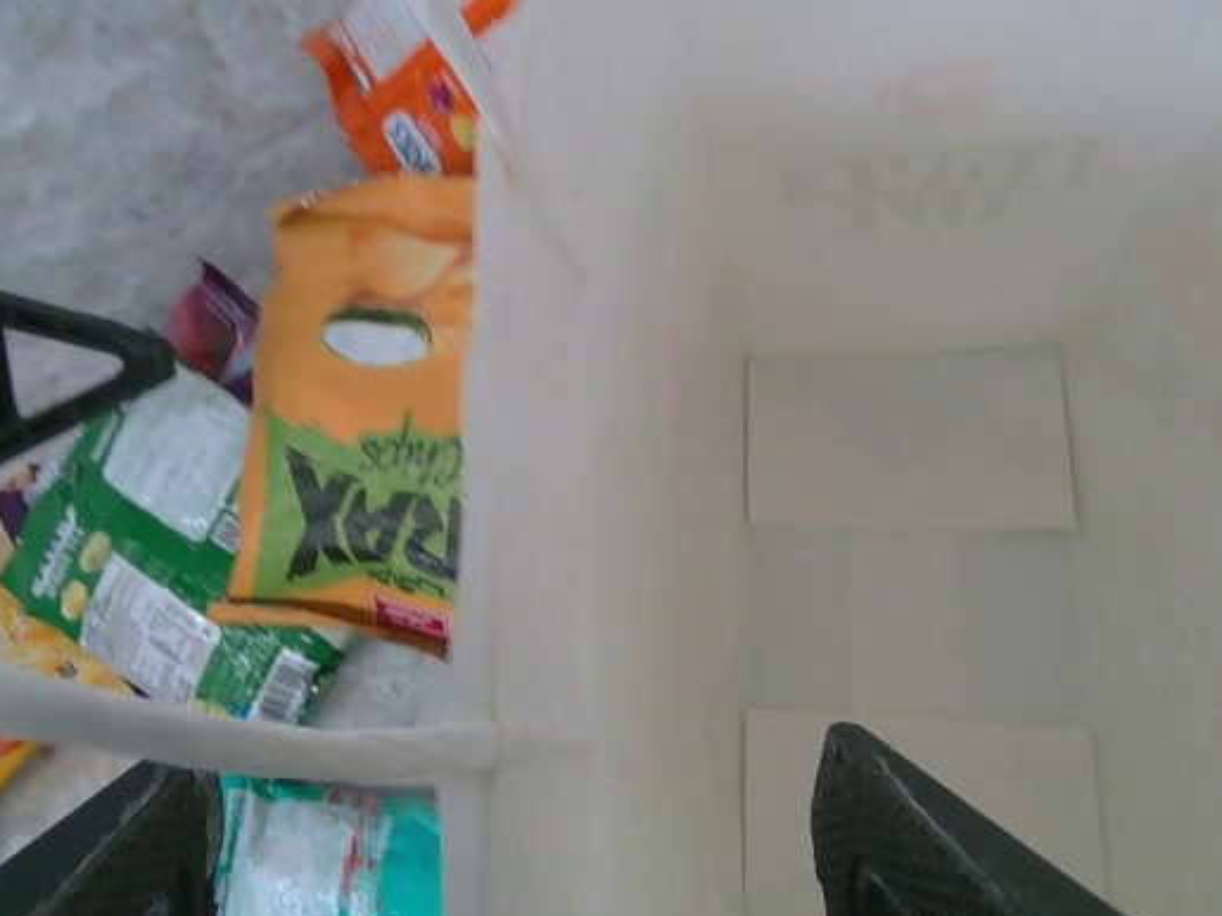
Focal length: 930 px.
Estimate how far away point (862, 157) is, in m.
0.24
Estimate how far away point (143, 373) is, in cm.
29.5
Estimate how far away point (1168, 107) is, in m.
0.21
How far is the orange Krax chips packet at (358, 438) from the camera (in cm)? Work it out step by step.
Physical size: about 16.9 cm
Edge pixels: (332, 618), (397, 179)
Size in the image = sqrt((397 - 332)^2 + (618 - 179)^2) = 444 px
Distance from the camera = focal length * physical size / size in the image = 930 * 16.9 / 444 = 35.4 cm
